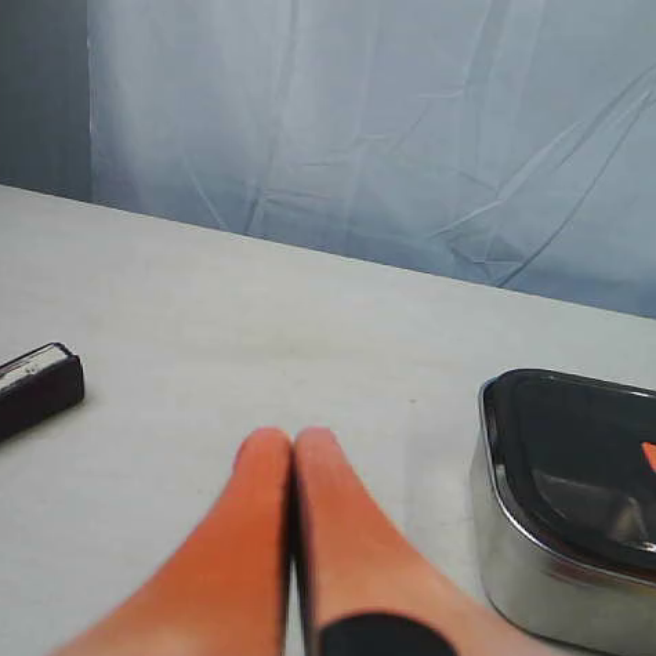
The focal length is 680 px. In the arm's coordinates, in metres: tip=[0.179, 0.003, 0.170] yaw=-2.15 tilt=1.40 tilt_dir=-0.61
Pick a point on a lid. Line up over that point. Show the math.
Lid: pixel (615, 468)
Where the gripper would land: below the picture
Offset right in the picture ≈ 0.195 m
Offset up in the picture ≈ 0.168 m
Picture right, in the arm's axes = (cos(yaw), sin(yaw)) = (cos(-2.15), sin(-2.15)) = (-0.547, -0.837)
Picture up, in the arm's axes = (-sin(yaw), cos(yaw)) = (0.837, -0.547)
Move = offset right · picture right + offset up · picture up = 0.195 · (-0.547, -0.837) + 0.168 · (0.837, -0.547) = (0.034, -0.255) m
New position = tip + move = (0.179, 0.003) + (0.034, -0.255) = (0.213, -0.252) m
Length of the move = √(0.034² + (-0.255)²) = 0.257 m
Lined up before moving (within 0.02 m)? 0.257 ≥ 0.02, so no
